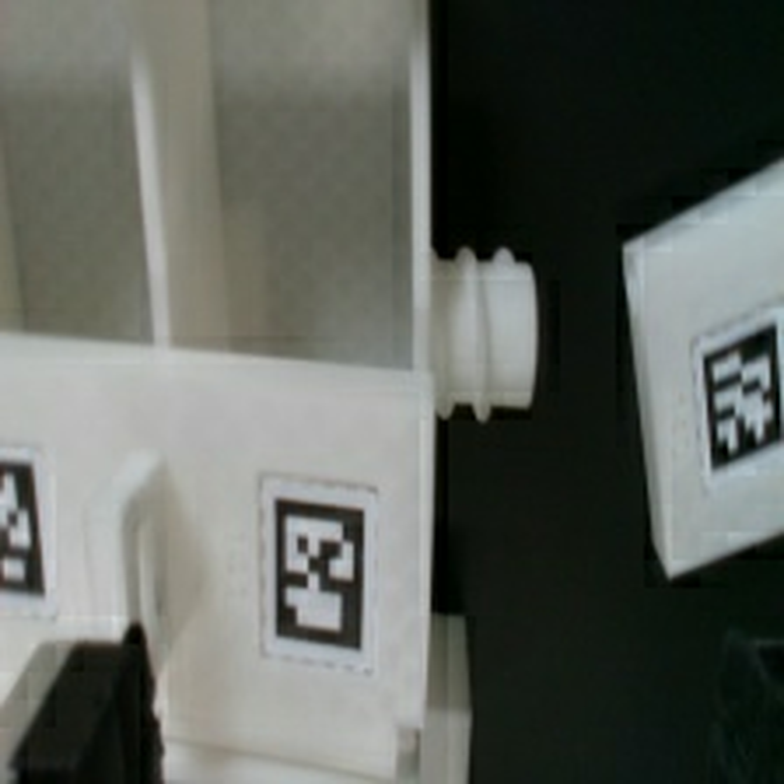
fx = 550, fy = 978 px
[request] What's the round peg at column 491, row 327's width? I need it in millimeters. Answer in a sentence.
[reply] A grasp on the round peg at column 491, row 327 requires a jaw opening of about 25 mm.
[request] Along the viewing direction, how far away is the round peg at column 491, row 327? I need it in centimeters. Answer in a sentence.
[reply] Seen from the camera, the round peg at column 491, row 327 lies at a depth of 13.0 cm.
